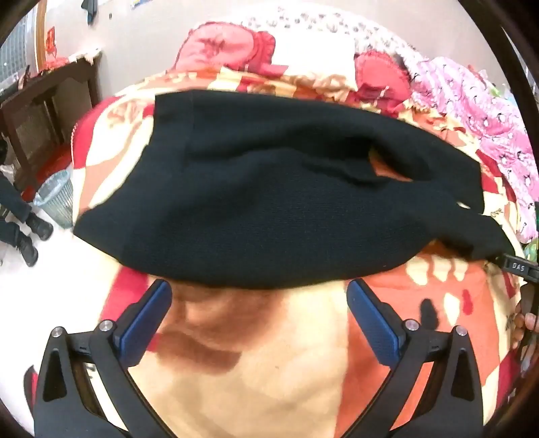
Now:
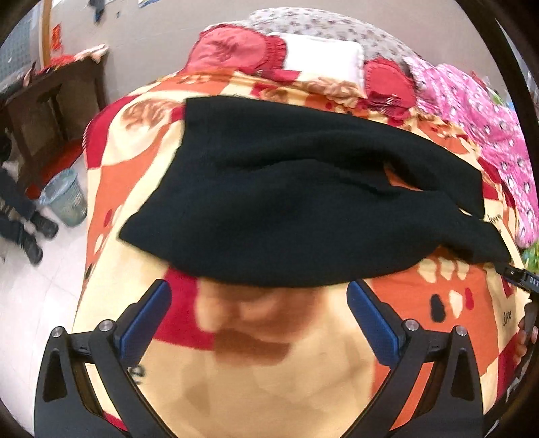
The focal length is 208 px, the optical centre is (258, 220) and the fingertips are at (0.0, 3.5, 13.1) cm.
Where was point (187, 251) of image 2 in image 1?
[146, 247]
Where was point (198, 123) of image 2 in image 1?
[169, 117]
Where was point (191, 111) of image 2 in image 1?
[161, 106]
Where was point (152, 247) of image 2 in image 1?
[107, 243]
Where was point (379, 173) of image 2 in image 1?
[363, 162]
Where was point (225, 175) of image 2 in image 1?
[195, 169]
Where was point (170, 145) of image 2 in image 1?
[140, 140]
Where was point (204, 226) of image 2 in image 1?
[167, 222]
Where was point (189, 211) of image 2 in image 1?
[152, 206]
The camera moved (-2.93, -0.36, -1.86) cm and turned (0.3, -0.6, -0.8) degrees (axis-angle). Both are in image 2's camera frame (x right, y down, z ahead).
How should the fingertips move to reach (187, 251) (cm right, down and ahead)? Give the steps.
Match in image 1: (146, 247)
Lens distortion: too large to triangulate
Depth ~ 14.5 cm
Right of the camera ~ -5.2 cm
Down from the camera ~ 2.2 cm
Offset = (right, down, depth) - fingertips = (-5.2, 2.2, 14.5) - (0.0, 3.5, 13.1) = (-5.2, -1.3, 1.4) cm
If I closed now, would that point be between the fingertips? no
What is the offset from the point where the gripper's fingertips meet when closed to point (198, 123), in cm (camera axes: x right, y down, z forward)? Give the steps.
Match in image 1: (169, 117)
Lens distortion: too large to triangulate
Depth ~ 24.8 cm
Right of the camera ~ -8.0 cm
Down from the camera ~ -13.0 cm
Offset = (right, down, depth) - fingertips = (-8.0, -13.0, 24.8) - (0.0, 3.5, 13.1) = (-8.0, -16.5, 11.7) cm
If I closed now, would that point be between the fingertips? no
